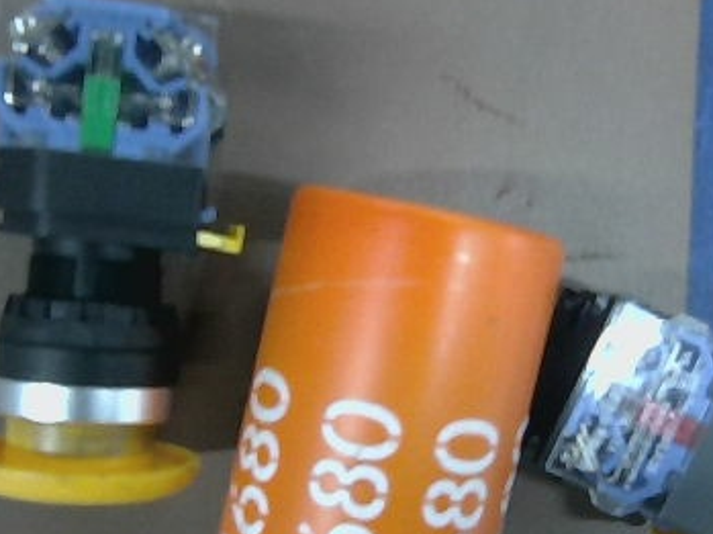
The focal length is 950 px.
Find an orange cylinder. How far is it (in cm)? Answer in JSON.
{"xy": [407, 324], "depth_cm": 13.5}
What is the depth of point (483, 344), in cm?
13.7
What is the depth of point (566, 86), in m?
0.184
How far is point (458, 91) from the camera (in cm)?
18.0
